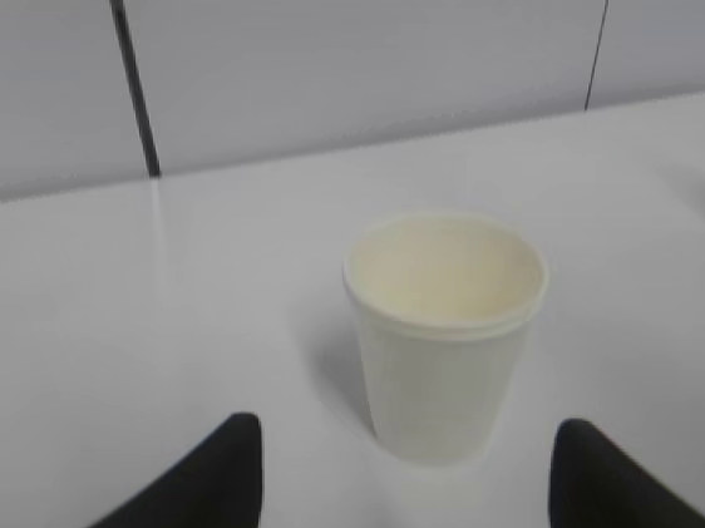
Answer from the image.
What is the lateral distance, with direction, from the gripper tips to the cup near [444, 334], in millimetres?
10 to the right
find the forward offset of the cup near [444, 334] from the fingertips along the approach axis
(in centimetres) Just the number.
7
